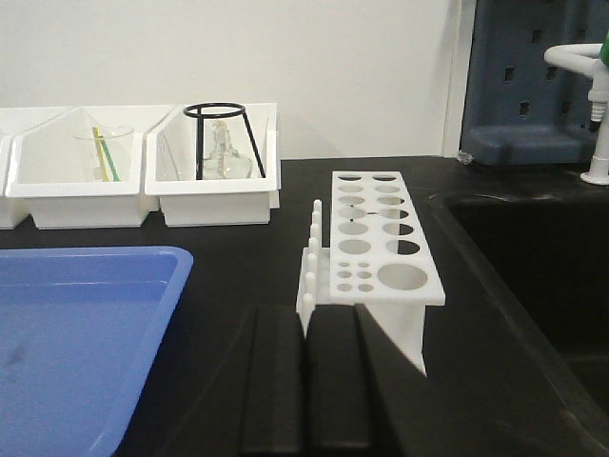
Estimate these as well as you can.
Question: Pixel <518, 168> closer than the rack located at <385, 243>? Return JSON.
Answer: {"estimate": false}

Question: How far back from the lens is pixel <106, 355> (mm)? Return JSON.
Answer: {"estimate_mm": 374}

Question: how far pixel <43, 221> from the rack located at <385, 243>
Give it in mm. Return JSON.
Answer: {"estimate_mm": 454}

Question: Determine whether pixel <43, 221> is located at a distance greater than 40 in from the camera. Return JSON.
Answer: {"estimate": false}

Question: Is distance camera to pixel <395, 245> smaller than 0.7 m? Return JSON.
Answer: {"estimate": true}

